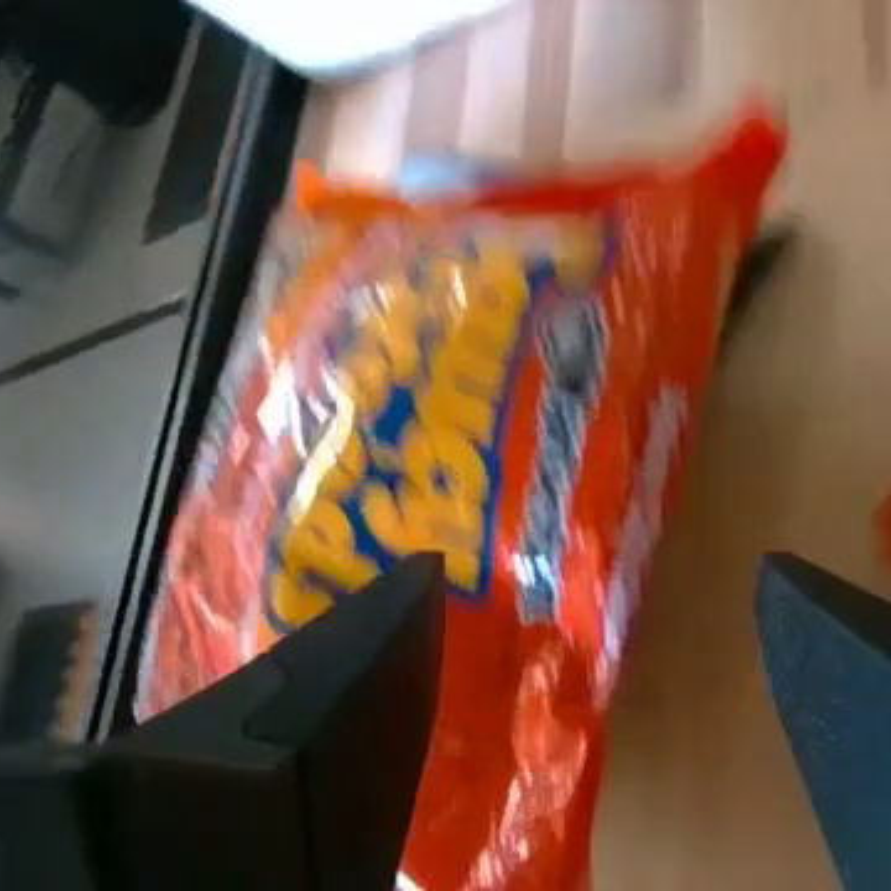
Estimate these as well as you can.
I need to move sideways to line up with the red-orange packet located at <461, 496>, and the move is 0.02 metres left.
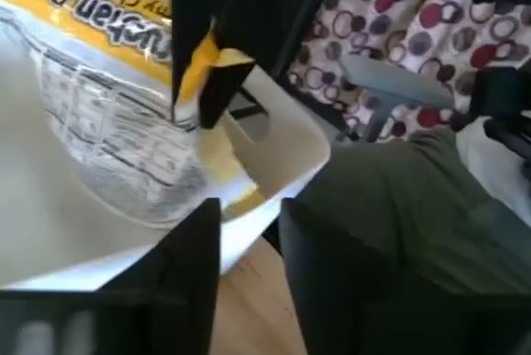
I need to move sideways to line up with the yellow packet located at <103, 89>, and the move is 0.06 metres left.
